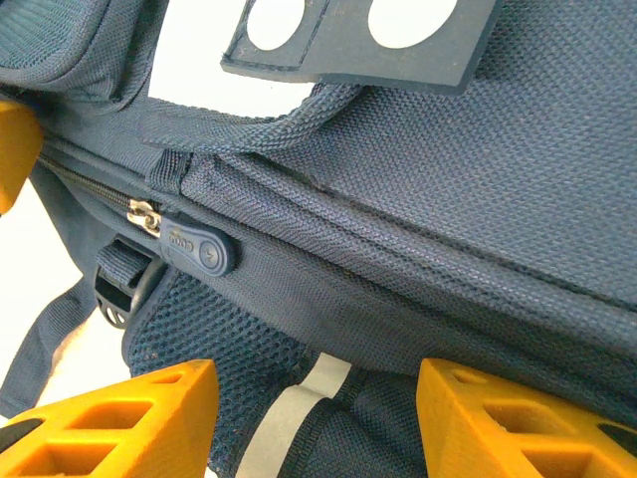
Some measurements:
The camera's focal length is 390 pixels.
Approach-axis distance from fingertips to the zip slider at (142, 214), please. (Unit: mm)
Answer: 50 mm.
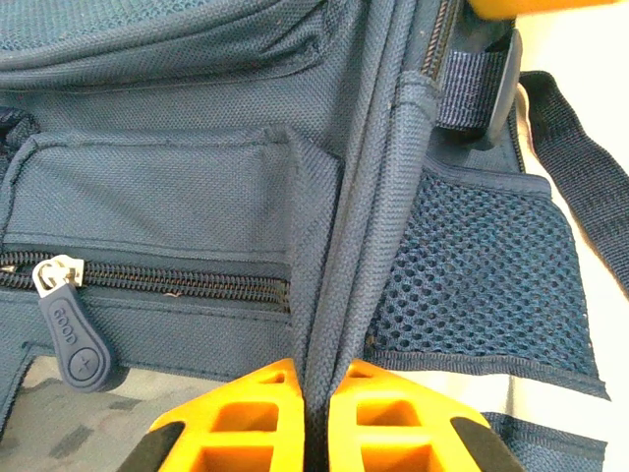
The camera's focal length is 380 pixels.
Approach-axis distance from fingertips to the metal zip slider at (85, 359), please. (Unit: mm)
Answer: 6 mm.
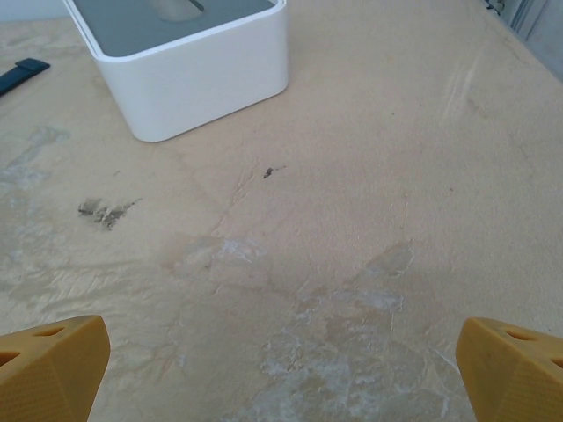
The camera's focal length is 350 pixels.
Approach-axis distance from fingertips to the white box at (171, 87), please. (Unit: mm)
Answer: 148 mm.
